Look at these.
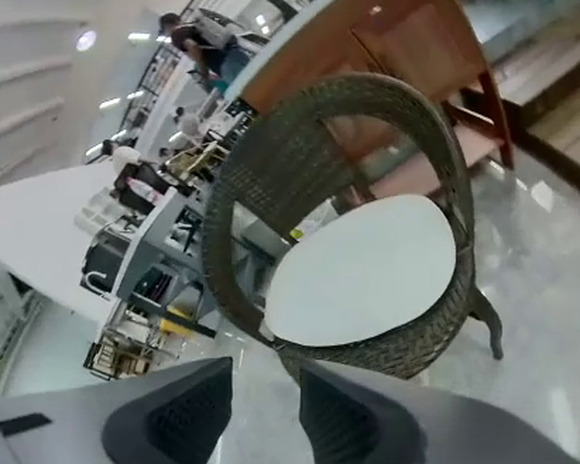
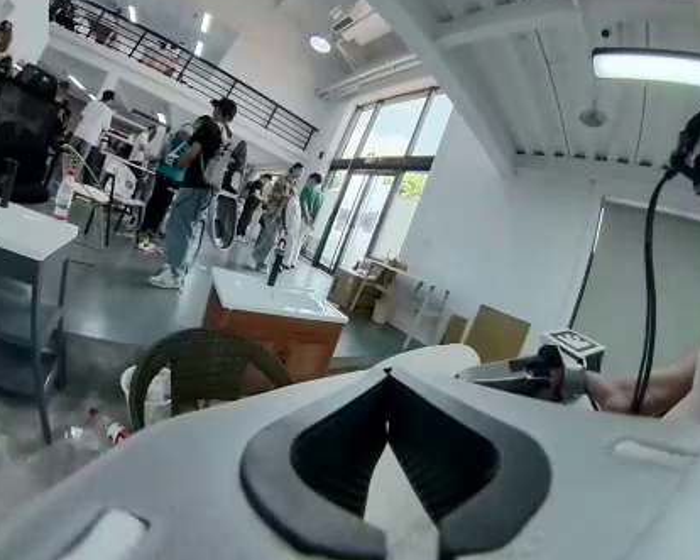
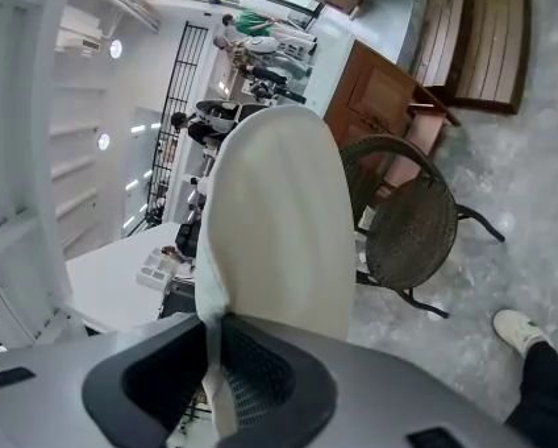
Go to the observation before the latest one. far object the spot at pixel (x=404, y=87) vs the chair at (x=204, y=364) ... the spot at pixel (x=404, y=87)
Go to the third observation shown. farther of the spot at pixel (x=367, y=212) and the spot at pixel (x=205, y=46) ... the spot at pixel (x=205, y=46)
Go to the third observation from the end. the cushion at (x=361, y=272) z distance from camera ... 14.5 inches
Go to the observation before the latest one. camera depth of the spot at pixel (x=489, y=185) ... 114.2 inches
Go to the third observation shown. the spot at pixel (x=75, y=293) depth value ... 78.3 inches
